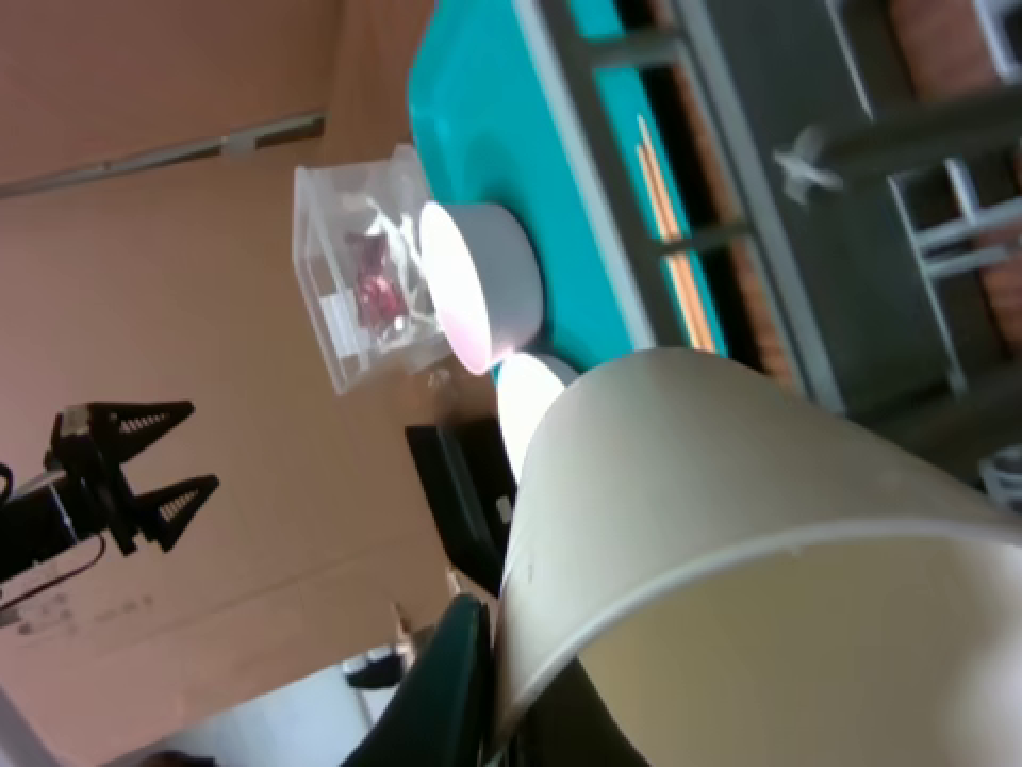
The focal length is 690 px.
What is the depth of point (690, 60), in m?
0.174
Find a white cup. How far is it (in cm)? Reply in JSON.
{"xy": [482, 267], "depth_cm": 41.6}
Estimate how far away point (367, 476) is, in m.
1.167
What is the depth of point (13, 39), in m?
0.613
